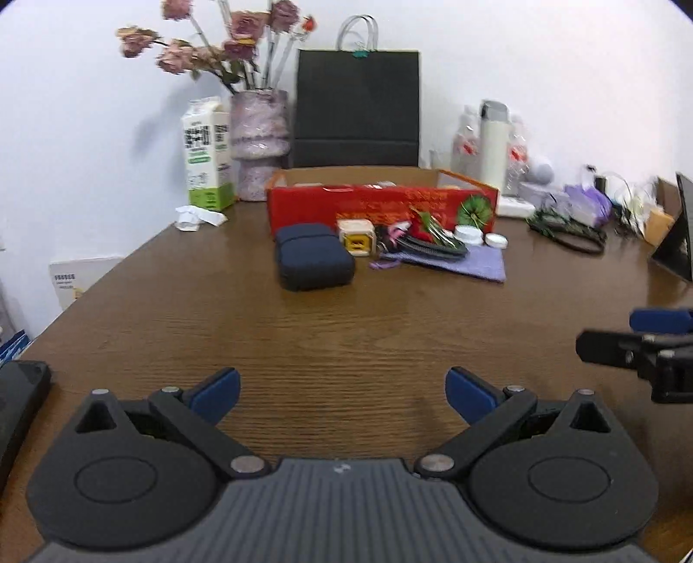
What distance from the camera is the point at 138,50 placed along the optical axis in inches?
16.09

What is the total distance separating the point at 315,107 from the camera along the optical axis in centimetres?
56.5

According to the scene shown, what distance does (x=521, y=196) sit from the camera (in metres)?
0.593

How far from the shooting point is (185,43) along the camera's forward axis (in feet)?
1.341

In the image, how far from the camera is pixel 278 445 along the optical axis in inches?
5.92

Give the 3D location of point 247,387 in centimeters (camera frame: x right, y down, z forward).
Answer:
(-5.9, 6.0, 18.7)

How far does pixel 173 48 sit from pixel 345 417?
62.7 cm

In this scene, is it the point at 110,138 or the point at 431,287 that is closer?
the point at 431,287

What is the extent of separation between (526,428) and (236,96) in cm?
68.8

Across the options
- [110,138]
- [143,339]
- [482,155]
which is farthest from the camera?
[110,138]

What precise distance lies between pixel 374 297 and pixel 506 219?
39.4 centimetres

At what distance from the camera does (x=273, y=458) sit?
14.3 cm

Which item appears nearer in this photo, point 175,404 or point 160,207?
point 175,404

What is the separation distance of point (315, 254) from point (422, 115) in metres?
0.561

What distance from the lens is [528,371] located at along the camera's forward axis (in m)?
0.192

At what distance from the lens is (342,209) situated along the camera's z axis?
41.0cm

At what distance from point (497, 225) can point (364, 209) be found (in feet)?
0.825

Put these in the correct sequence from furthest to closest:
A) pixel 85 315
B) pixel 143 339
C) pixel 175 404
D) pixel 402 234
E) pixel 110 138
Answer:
pixel 110 138, pixel 402 234, pixel 85 315, pixel 143 339, pixel 175 404

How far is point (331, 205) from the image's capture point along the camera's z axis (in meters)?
0.407

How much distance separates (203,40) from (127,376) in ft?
2.341

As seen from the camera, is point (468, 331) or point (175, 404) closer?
point (175, 404)

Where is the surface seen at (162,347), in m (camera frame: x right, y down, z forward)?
(-0.140, 0.045, 0.218)

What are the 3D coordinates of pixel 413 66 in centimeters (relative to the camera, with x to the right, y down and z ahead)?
(13.7, -44.4, 51.9)
